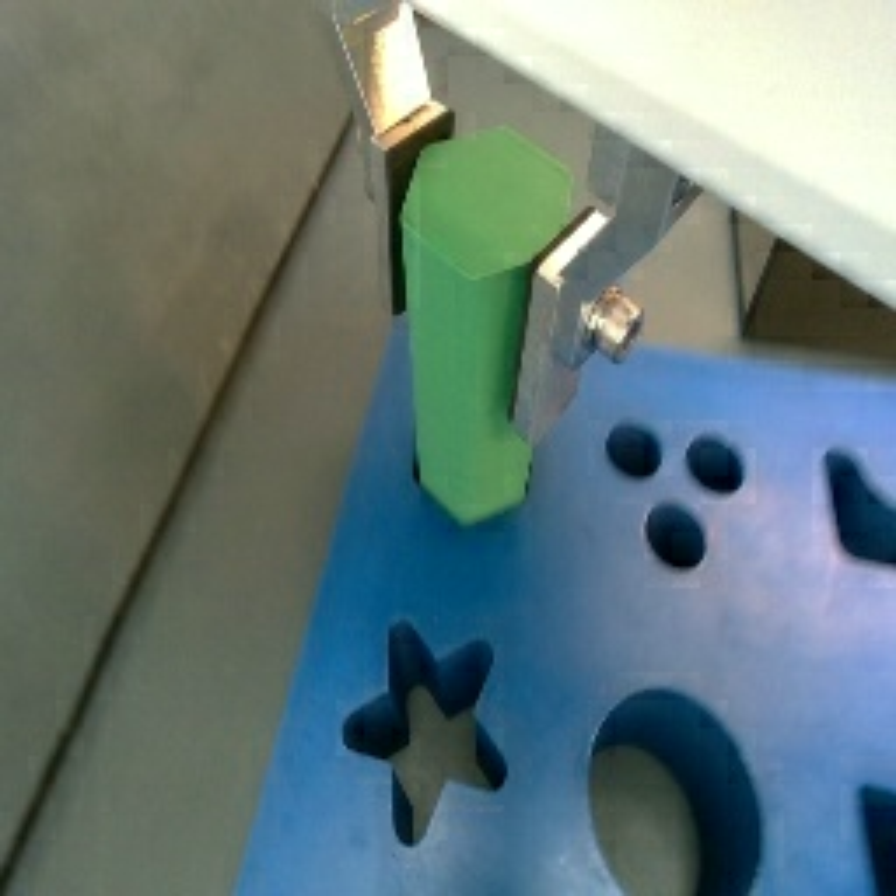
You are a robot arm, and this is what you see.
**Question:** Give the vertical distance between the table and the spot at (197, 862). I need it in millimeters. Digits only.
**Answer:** 0

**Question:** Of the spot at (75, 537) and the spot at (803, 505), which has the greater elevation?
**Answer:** spot at (803, 505)

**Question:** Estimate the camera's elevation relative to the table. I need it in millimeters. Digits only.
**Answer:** 204

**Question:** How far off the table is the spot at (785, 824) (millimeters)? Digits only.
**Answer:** 49

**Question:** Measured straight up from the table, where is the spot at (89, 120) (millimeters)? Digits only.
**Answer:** 80

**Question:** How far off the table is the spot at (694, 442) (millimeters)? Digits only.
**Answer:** 48

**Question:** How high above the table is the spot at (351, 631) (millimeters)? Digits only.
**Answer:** 48

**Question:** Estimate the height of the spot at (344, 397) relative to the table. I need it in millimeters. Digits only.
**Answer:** 0

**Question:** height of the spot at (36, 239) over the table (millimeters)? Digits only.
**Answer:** 71

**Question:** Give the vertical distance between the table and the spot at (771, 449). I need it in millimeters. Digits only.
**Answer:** 49

